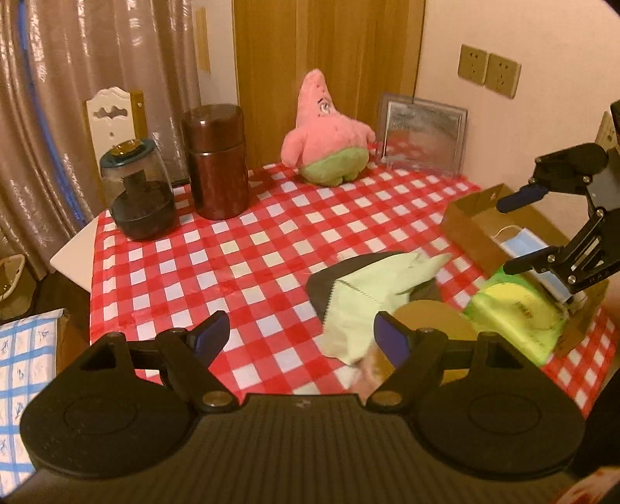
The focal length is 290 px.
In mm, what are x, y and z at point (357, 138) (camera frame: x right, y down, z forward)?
(108, -211, 539)

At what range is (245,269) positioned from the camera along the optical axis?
430mm

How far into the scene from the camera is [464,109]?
54.7cm

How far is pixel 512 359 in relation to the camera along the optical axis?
67 mm

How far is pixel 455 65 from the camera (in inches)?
21.14

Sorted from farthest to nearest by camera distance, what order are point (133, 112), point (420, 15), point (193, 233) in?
point (133, 112)
point (420, 15)
point (193, 233)

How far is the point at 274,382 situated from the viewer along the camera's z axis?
0.305 meters

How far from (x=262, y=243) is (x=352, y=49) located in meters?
0.484

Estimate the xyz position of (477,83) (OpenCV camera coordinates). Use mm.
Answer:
(409, -378, 504)

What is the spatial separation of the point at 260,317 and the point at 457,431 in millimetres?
342

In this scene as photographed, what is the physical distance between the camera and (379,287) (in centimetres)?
31.1

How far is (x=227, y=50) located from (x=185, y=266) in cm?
46.5

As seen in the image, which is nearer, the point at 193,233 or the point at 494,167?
the point at 193,233

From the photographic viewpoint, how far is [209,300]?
1.264 feet

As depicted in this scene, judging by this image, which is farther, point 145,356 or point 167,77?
point 167,77

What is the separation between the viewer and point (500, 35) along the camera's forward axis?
38.3cm

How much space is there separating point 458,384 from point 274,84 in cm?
61.2

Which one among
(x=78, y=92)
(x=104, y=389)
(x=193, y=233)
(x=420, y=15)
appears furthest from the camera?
(x=78, y=92)

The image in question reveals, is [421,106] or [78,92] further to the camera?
[78,92]

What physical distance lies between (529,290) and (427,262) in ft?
0.517

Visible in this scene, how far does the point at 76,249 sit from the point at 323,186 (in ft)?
3.212

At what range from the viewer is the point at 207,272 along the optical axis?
0.422 m

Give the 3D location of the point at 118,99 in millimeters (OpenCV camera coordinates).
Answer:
(-616, -492, 735)
